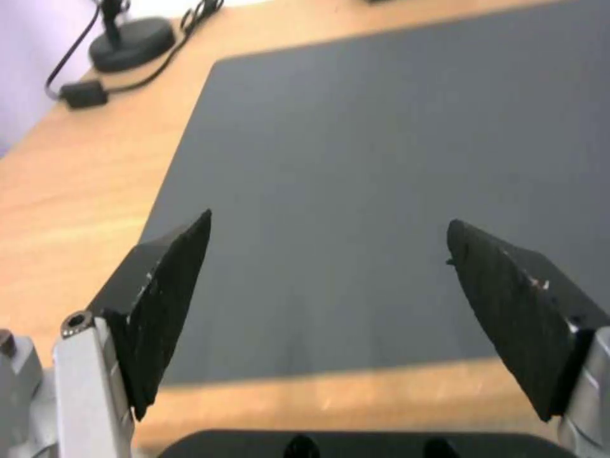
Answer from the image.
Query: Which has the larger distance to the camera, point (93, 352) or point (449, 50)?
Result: Point (449, 50)
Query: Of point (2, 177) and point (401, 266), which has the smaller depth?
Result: Point (401, 266)
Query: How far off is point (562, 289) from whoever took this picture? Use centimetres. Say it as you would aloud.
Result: Eight centimetres
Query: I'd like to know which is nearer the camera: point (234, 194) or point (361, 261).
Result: Point (361, 261)
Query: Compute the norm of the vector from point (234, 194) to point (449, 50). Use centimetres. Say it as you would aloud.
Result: Twenty-nine centimetres
